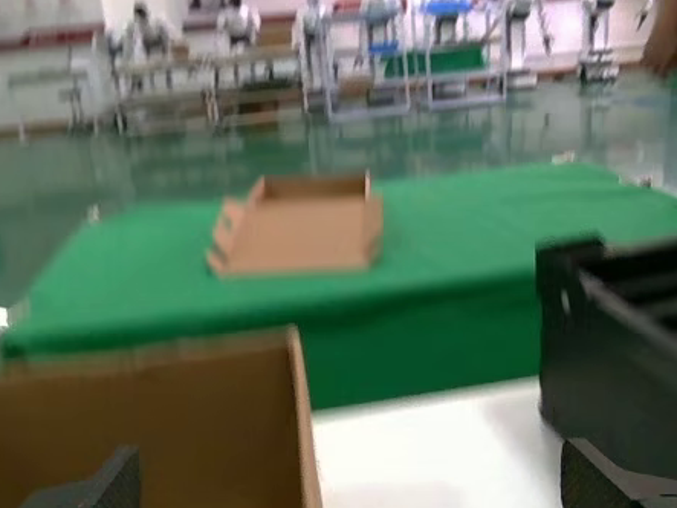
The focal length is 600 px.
[request] Tell me if the spot at pixel <25, 95> is nearer to the camera than 6 metres. Write 1 for yes and 0 for no.
[reply] 0
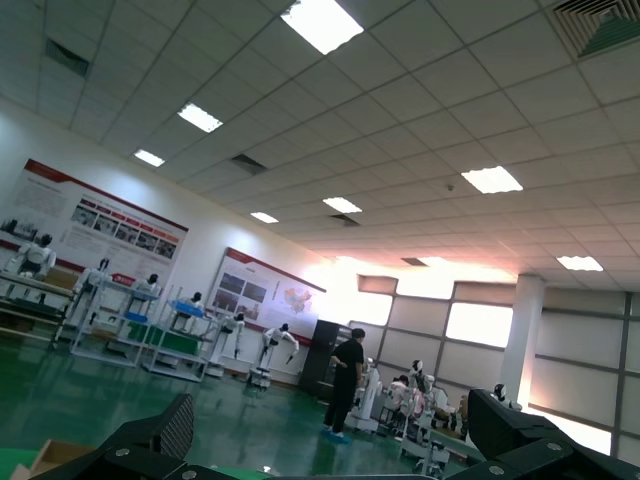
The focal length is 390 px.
[request] Tell me if the spot at pixel <430, 180> is nearer to the camera than 2 metres. Write 1 for yes and 0 for no.
[reply] 0
